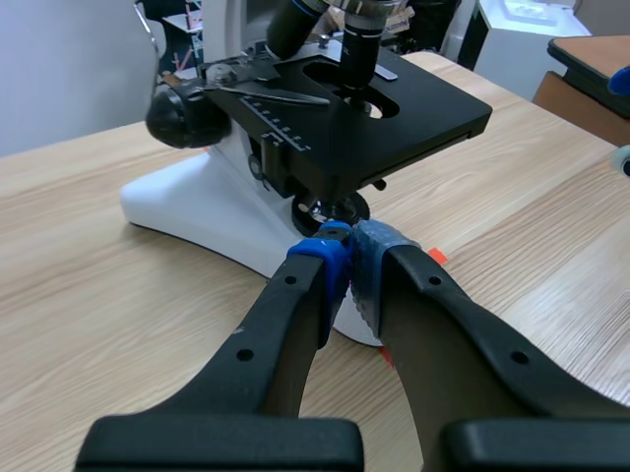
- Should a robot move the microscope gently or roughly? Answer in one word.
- Gently
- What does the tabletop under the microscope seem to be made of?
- Light-coloured wood or wood laminate
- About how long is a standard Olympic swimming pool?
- A standard Olympic swimming pool is 50 metres long.
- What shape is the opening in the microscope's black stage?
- A rounded oval
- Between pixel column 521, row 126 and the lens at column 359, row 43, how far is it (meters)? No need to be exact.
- 0.49 m.
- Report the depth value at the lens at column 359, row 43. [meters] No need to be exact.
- 0.21 m.
